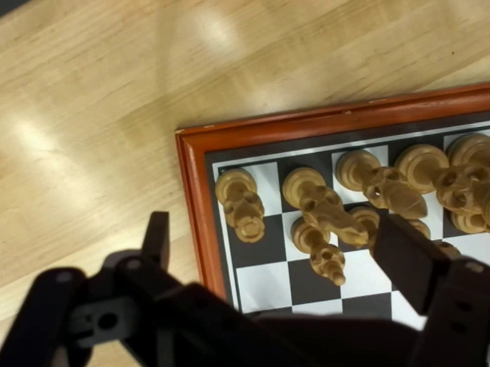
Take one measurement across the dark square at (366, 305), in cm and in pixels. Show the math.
Real size ≈ 3.9 cm
Opposite edges: (342, 307), (391, 305)
Size in the image = √((391 - 342)² + (307 - 305)²) = 49 px
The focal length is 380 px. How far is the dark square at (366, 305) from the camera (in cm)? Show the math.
Distance = focal length · real size / size in the image = 380 · 3.9 / 49 = 30.2 cm
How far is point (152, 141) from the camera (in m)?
0.290
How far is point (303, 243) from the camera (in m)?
0.278
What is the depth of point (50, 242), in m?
0.311
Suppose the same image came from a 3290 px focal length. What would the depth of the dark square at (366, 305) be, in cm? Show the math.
Distance = focal length · real size / size in the image = 3290 · 3.9 / 49 = 261.9 cm
